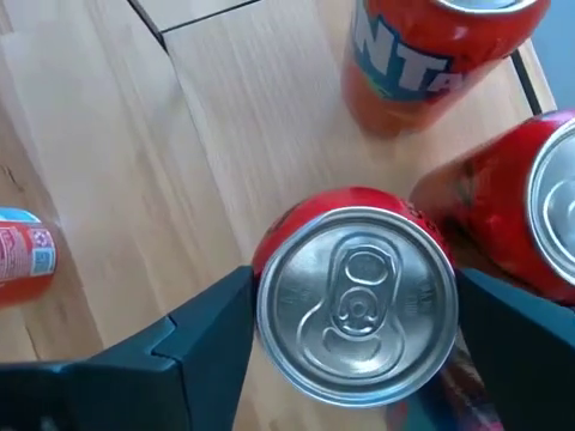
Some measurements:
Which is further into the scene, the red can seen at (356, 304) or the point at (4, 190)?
The point at (4, 190)
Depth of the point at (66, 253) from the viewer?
Roughly 28.3 centimeters
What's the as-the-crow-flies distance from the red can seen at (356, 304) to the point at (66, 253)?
Roughly 24.8 centimeters
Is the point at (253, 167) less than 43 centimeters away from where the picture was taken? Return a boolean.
True
